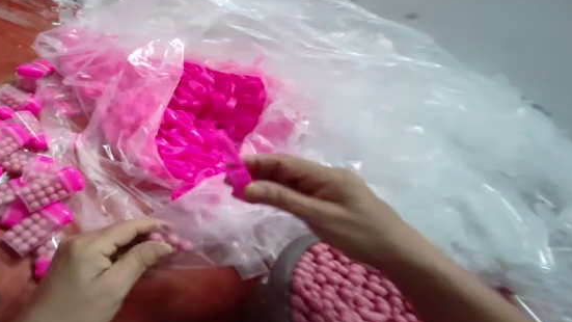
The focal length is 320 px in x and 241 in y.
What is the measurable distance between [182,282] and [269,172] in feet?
0.70

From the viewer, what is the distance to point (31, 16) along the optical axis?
51.7 centimetres

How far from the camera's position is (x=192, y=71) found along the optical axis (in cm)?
53.7

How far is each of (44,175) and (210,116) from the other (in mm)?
335

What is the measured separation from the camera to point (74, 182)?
1.017 feet

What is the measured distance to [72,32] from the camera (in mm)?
411

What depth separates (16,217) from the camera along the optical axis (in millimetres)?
276

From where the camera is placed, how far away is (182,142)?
474mm

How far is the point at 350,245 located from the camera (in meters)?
0.27

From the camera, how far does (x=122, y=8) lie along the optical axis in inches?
18.28

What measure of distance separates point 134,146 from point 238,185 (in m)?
0.18

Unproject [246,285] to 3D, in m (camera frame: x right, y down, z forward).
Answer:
(-0.047, 0.187, 0.434)

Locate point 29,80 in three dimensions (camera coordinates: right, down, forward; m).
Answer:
(-0.355, -0.148, 0.372)

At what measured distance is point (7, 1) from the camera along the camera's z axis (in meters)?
0.50

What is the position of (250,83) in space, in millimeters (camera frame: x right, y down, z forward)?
(-49, -180, 604)

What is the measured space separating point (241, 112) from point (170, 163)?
0.667ft
